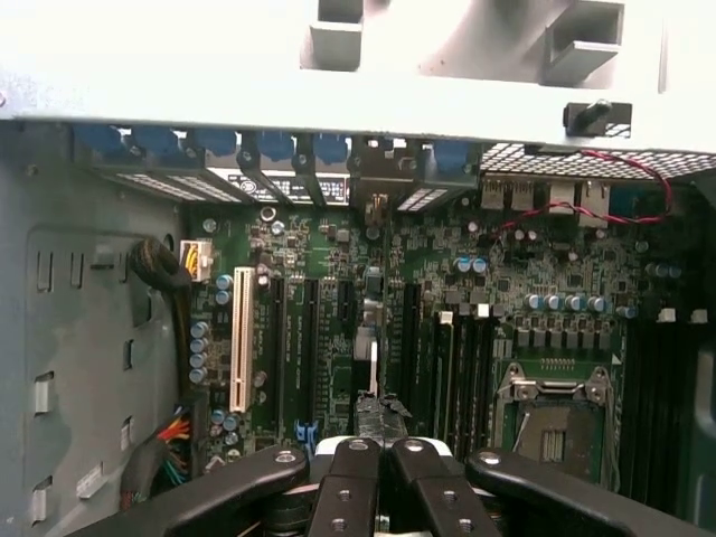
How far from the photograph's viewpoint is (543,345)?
0.270 meters

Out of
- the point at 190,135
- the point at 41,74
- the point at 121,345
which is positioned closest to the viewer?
the point at 41,74

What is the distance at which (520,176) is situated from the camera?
0.242m

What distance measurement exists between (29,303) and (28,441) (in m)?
0.047

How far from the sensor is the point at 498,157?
0.205 metres

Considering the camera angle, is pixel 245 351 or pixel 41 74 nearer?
pixel 41 74

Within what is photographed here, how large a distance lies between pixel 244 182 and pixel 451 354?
0.460 feet

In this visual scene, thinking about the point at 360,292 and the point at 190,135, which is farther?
the point at 360,292

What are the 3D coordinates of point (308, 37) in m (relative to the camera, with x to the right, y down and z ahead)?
(-0.032, -0.152, 0.282)

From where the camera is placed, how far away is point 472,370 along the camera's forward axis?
10.71 inches

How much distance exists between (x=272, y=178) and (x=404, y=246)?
11.4cm

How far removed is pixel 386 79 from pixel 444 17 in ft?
0.672

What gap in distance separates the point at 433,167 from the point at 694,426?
0.261 m

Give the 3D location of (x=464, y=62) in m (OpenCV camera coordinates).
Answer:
(0.070, -0.138, 0.286)

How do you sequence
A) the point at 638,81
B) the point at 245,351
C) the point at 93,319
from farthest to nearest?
the point at 638,81 > the point at 245,351 > the point at 93,319

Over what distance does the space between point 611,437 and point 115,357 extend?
0.292 m

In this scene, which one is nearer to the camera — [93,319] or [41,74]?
[41,74]

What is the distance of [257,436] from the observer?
27.4 centimetres

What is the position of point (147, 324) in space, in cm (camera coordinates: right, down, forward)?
(-11.1, 2.7, 23.2)

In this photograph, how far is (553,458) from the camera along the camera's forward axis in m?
0.278

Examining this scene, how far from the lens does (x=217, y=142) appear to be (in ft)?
0.497

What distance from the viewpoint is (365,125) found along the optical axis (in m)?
0.121

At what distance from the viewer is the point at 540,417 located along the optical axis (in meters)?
0.277
